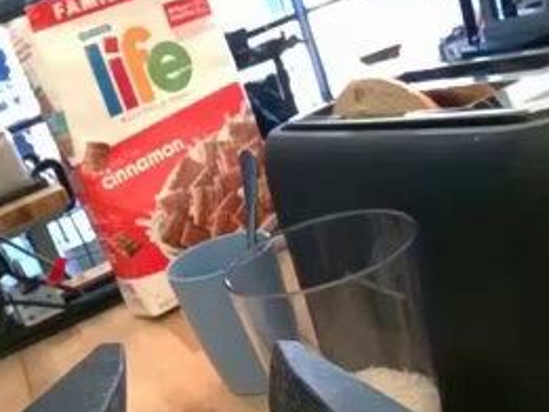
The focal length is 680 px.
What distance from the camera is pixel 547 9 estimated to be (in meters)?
3.85

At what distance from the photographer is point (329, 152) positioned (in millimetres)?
350

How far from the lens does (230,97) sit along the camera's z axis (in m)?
0.73

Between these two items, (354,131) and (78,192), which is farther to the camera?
(78,192)

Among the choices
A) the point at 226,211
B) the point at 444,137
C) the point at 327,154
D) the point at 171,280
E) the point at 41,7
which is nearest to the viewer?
the point at 444,137

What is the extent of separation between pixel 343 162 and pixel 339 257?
46 mm

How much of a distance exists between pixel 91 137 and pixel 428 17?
433.0 centimetres

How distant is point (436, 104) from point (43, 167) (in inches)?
70.48

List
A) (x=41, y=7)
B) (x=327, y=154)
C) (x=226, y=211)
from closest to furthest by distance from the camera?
1. (x=327, y=154)
2. (x=41, y=7)
3. (x=226, y=211)

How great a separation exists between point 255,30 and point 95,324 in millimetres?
4025

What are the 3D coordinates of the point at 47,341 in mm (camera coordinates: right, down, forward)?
(-249, 148, 714)

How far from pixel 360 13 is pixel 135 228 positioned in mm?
4207

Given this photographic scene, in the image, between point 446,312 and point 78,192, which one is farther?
point 78,192

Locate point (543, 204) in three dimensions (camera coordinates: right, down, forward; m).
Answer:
(0.096, 0.001, 0.270)

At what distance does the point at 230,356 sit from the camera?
48.1 centimetres

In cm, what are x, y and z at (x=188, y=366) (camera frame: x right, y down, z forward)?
(-7.2, 13.4, 55.7)

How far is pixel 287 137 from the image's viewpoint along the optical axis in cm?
37.4

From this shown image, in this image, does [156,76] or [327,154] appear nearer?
[327,154]

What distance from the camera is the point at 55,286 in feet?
2.59

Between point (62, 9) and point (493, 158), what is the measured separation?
0.47 metres

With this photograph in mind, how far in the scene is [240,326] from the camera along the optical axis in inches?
18.40

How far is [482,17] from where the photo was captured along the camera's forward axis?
398.8 cm

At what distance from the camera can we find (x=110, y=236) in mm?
661
